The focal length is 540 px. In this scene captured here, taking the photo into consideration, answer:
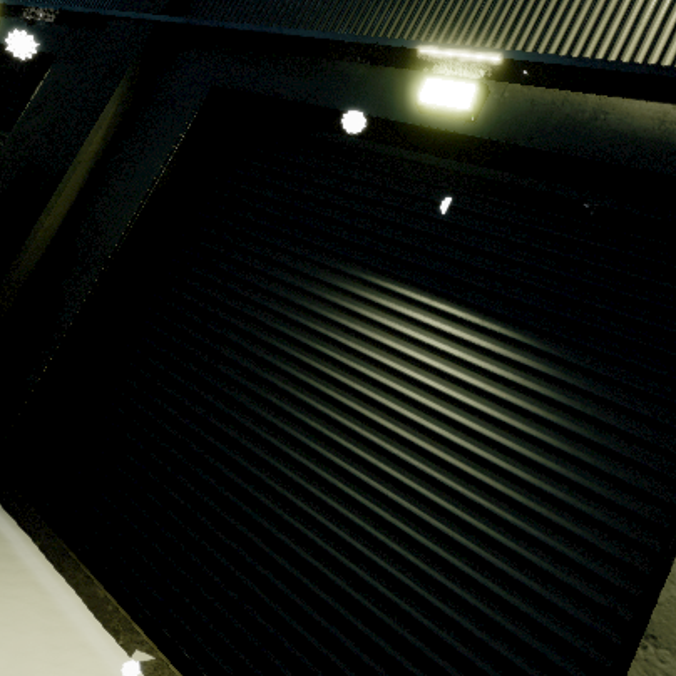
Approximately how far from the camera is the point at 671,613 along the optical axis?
278cm

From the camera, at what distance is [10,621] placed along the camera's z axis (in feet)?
11.4

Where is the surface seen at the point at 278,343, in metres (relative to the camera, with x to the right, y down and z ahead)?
(-0.51, 0.03, 4.53)

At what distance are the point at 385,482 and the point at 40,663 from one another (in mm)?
2366

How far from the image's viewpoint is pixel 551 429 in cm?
351

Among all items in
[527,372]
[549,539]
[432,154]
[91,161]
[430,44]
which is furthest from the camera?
[91,161]

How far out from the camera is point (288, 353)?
14.6 ft

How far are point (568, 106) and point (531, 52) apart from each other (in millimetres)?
448

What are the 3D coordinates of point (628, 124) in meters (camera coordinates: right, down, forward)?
(1.89, -1.41, 3.46)

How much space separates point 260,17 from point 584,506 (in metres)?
5.25

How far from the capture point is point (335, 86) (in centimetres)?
459

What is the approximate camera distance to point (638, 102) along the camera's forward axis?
3469mm

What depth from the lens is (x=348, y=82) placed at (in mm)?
4538

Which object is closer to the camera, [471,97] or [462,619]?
[462,619]

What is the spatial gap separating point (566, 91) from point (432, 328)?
1.92 metres

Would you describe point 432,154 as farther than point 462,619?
Yes

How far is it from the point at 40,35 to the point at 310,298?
614 cm

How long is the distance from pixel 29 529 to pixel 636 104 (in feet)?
19.2

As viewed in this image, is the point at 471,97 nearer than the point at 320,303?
Yes

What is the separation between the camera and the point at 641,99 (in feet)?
11.3

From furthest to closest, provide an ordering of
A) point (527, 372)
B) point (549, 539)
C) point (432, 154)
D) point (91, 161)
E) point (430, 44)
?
point (91, 161) → point (432, 154) → point (430, 44) → point (527, 372) → point (549, 539)

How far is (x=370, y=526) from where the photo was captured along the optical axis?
3827 millimetres

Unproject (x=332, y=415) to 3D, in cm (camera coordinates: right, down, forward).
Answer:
(-5, 58, 416)
